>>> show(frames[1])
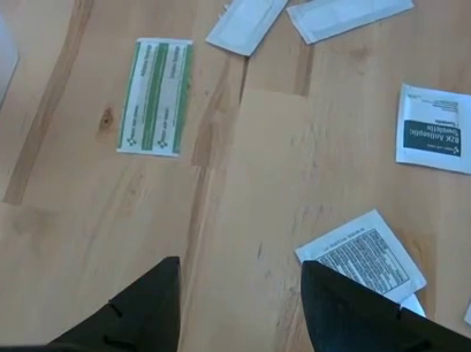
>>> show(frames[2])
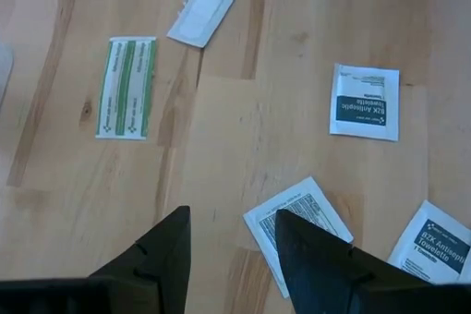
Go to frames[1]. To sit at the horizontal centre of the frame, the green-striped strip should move right.
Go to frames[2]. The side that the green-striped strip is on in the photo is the left.
